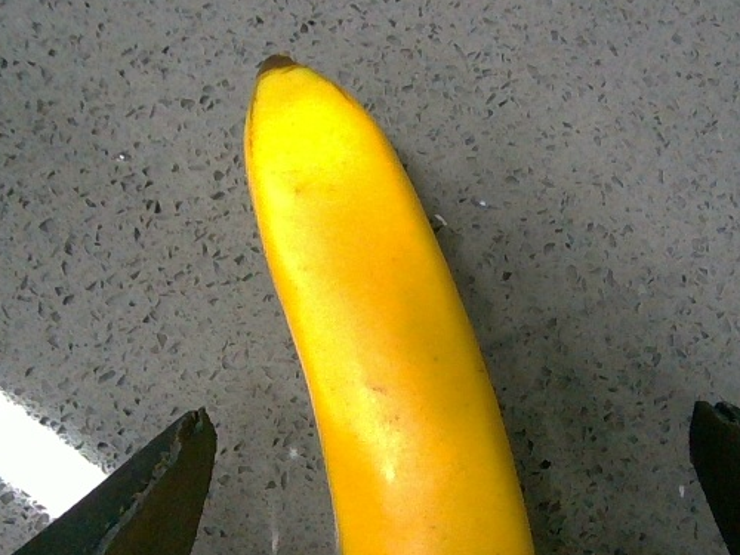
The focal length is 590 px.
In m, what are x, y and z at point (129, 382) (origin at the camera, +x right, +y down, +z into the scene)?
(-0.054, 0.024, 0.134)

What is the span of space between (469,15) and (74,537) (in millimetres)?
155

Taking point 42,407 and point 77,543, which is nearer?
point 77,543

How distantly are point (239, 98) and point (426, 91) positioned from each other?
4.9cm

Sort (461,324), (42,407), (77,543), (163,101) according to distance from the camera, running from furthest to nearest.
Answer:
(163,101)
(42,407)
(461,324)
(77,543)

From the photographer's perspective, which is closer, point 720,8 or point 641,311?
point 641,311

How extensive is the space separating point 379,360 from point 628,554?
0.082 metres

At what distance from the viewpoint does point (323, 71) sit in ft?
0.517

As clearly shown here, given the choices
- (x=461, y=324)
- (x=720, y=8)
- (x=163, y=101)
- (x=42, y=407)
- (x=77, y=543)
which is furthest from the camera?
(x=720, y=8)

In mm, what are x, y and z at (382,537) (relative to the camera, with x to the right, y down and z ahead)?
(2, 43, 97)

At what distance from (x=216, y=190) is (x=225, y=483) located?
6.9 centimetres

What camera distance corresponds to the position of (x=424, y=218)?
0.115 meters

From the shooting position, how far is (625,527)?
134 millimetres

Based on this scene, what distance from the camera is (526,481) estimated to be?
13.5 cm

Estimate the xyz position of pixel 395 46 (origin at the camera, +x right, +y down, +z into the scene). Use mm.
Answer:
(7, -63, 161)

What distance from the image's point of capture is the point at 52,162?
146mm

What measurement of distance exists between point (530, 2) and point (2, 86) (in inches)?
5.62

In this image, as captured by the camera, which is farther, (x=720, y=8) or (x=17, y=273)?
(x=720, y=8)

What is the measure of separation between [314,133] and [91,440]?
0.083 metres

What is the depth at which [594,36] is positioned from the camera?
0.549 feet

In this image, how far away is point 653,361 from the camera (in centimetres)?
14.4

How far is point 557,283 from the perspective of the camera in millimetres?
148

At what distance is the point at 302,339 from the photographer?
0.355ft
